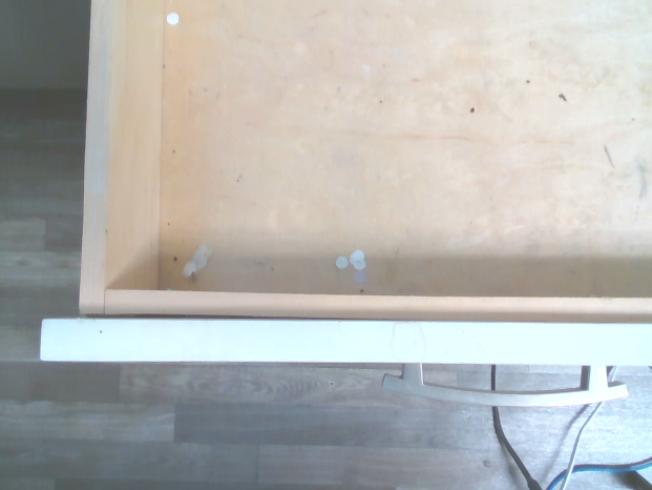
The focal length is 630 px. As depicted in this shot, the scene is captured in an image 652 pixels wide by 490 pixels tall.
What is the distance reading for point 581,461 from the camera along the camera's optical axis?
110.1 cm

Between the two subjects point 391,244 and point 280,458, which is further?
point 280,458

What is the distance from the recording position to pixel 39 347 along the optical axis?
115.3 cm

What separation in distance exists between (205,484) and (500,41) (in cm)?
95.8

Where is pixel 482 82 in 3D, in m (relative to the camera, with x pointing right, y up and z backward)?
(0.099, 0.102, -0.403)

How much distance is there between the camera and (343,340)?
11.74 inches

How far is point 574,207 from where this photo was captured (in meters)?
0.398

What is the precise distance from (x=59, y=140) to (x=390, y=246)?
95.6 centimetres

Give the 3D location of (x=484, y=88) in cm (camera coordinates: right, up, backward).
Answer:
(10.0, 9.8, -40.3)

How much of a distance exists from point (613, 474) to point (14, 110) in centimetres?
124.2

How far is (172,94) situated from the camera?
40.5 cm

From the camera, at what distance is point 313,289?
398mm

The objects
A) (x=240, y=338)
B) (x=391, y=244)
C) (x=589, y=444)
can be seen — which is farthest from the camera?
(x=589, y=444)

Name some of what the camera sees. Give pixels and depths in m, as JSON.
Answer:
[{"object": "handle", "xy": [504, 399], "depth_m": 0.358}]

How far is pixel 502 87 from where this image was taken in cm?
40.3

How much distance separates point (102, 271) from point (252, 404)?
2.804 feet

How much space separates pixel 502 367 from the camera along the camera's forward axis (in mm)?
1117
